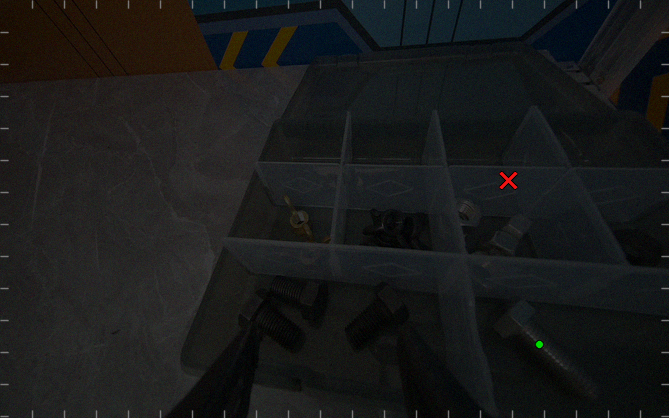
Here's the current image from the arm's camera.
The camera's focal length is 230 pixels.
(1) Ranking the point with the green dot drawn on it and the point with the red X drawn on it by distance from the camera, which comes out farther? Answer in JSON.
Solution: {"answer": "point with the red X drawn on it"}
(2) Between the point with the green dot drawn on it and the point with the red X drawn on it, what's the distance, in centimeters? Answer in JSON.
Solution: {"answer_cm": 9.4}
